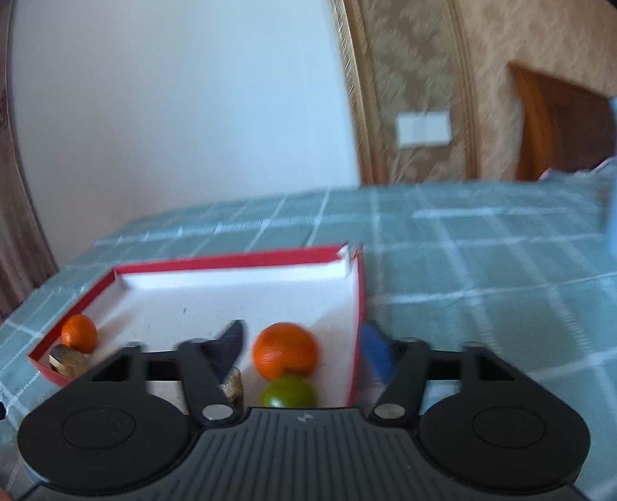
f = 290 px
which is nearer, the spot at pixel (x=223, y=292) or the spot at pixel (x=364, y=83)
The spot at pixel (x=223, y=292).

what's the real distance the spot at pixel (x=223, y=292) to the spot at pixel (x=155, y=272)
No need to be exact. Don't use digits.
Eleven centimetres.

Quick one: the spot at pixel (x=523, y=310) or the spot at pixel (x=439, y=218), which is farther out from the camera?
The spot at pixel (x=439, y=218).

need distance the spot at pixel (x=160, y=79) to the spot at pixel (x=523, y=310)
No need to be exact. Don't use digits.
Ninety-nine centimetres.

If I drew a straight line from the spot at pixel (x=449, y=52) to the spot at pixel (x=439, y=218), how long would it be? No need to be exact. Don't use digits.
Sixty-five centimetres.

